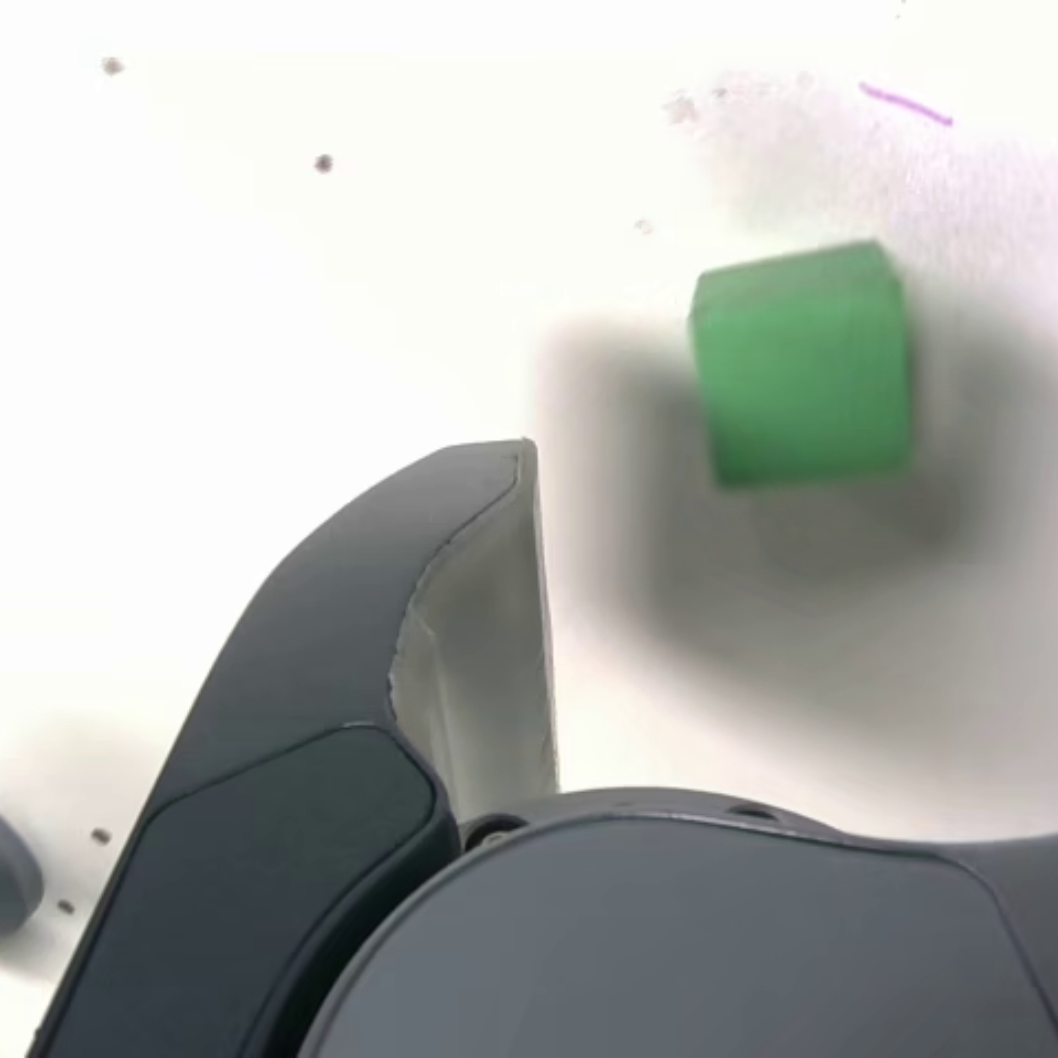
(1) What's the range from the camera to the green cube (inches)?
Solution: Approximately 6.7 inches
(2) How broad is the green cube (inches)?
Solution: Approximately 1.6 inches
